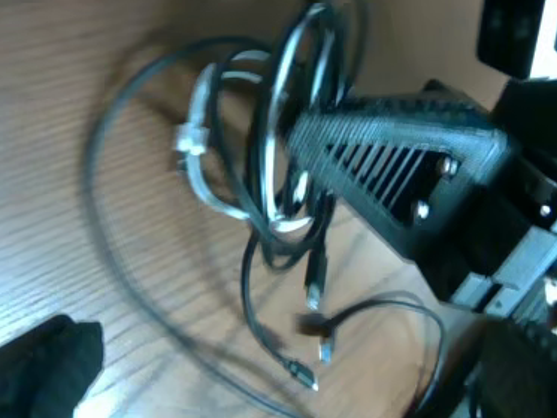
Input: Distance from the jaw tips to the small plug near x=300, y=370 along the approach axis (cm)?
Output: About 16.4 cm
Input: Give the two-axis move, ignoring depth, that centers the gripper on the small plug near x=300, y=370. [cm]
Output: Right by 0.1 cm, down by 18.8 cm
